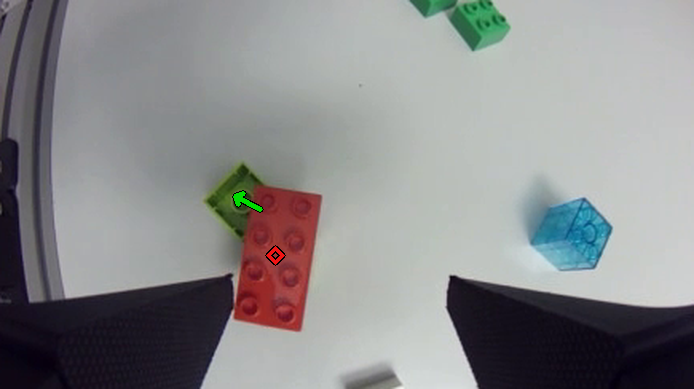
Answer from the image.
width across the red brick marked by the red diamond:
3.2 centimeters
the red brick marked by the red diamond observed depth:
15.6 centimeters
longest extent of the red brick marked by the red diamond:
6.2 centimeters
